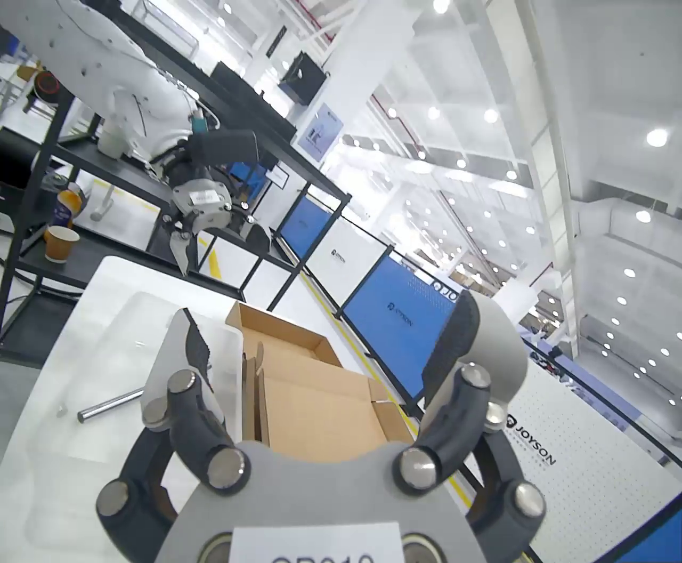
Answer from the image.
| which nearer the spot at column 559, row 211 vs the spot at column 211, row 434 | spot at column 211, row 434 |
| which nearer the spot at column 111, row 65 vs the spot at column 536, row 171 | spot at column 111, row 65 |
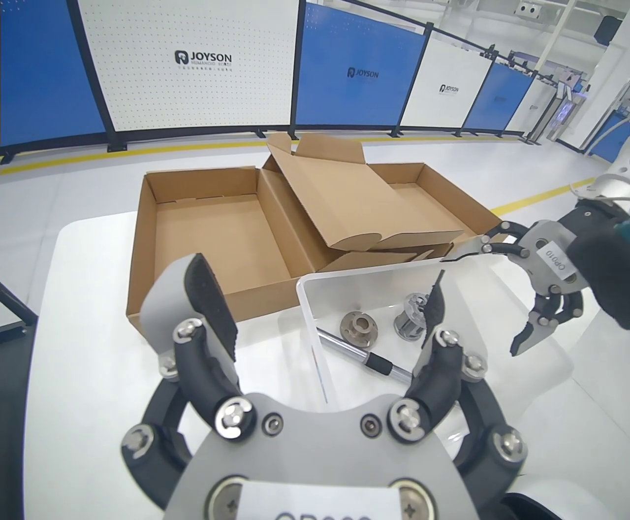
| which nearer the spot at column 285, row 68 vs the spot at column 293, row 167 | spot at column 293, row 167 |
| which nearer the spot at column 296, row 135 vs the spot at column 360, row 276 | spot at column 360, row 276 |
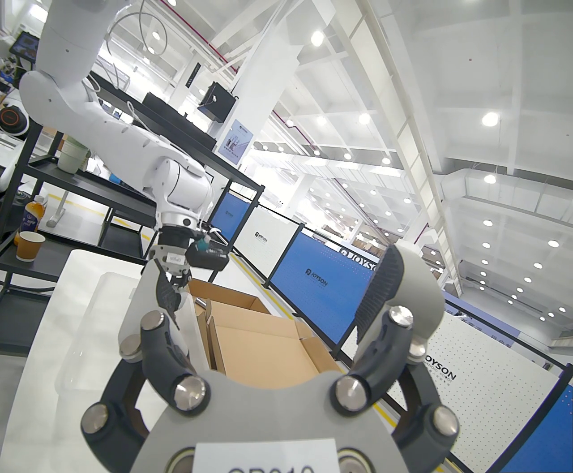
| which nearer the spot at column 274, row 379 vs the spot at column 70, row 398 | spot at column 70, row 398 |
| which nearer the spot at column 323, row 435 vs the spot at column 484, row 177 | spot at column 323, row 435 |
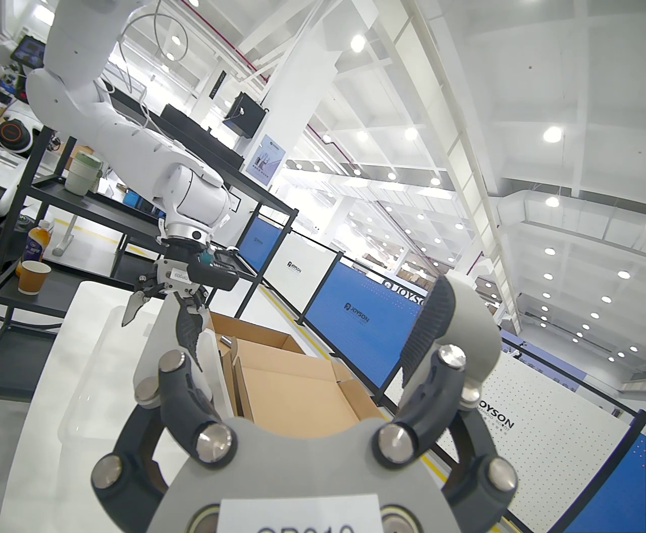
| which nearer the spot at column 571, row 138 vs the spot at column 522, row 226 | spot at column 571, row 138 |
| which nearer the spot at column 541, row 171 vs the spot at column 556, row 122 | spot at column 556, row 122 |
